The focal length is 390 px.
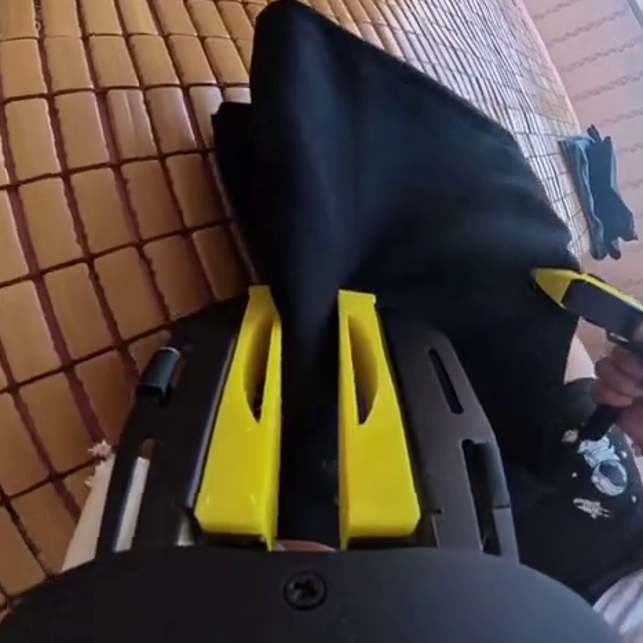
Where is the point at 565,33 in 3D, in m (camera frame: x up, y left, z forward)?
(1.166, -1.029, 1.127)

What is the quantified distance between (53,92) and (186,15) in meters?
0.11

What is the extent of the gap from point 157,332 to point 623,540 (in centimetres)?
42.5

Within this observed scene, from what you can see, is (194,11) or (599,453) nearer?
(194,11)

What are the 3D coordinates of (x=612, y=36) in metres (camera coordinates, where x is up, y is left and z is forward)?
(1.106, -1.183, 1.008)

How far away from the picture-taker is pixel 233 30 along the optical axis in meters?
0.21

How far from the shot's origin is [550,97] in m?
0.72

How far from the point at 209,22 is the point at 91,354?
0.711ft

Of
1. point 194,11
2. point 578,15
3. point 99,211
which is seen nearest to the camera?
point 99,211

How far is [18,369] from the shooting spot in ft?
0.42

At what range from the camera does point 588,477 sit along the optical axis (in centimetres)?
32.2

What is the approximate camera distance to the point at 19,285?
0.426 ft

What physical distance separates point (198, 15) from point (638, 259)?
1847 millimetres

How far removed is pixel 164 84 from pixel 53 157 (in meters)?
0.08

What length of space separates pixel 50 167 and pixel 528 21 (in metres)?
1.24

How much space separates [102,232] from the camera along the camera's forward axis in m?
0.15

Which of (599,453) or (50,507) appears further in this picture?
(599,453)

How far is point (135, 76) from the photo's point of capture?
0.543ft

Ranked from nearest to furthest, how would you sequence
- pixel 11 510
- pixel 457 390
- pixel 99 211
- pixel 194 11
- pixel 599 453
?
1. pixel 457 390
2. pixel 11 510
3. pixel 99 211
4. pixel 194 11
5. pixel 599 453

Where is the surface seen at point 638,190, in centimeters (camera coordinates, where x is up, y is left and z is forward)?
(50.7, -131.8, 121.9)

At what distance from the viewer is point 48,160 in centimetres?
13.8

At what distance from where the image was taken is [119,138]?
0.524 ft

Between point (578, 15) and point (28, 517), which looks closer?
point (28, 517)
